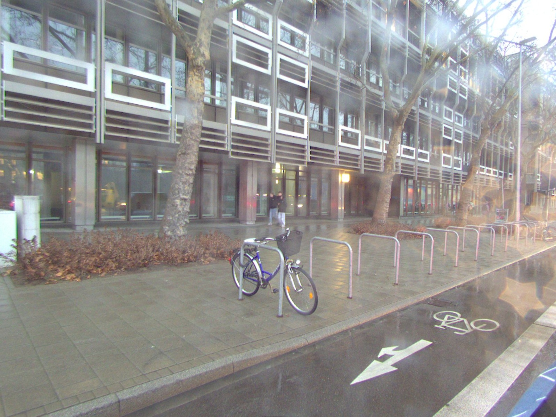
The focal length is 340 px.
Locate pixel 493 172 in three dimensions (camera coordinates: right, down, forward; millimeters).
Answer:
(24834, -4036, 39891)

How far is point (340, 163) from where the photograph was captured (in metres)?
19.5

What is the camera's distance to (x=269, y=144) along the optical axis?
15.9 metres

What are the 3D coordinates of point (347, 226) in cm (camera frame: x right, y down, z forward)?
(360, 86, 1785)

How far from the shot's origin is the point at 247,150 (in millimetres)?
14916

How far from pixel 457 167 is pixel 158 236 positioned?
31.0 metres

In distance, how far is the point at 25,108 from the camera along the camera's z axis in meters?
9.53

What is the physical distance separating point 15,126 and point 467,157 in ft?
130

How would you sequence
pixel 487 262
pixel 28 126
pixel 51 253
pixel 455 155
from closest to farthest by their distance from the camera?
1. pixel 51 253
2. pixel 487 262
3. pixel 28 126
4. pixel 455 155

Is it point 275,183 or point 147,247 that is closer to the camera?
point 147,247

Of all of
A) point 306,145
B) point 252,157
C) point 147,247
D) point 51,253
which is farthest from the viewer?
point 306,145

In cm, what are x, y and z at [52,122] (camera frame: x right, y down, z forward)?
(-663, -244, 1005)

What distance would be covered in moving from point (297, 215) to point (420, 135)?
1417 centimetres

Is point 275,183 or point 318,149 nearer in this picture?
point 318,149

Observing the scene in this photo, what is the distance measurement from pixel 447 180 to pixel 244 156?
22.6 metres

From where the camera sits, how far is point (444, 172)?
29900mm

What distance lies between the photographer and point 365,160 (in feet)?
69.5

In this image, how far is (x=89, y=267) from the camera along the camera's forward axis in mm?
6196

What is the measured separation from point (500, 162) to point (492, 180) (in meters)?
3.53

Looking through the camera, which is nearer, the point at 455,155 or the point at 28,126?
the point at 28,126

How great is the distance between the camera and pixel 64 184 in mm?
13844

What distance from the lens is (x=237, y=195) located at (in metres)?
19.9

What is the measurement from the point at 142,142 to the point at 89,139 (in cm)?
176
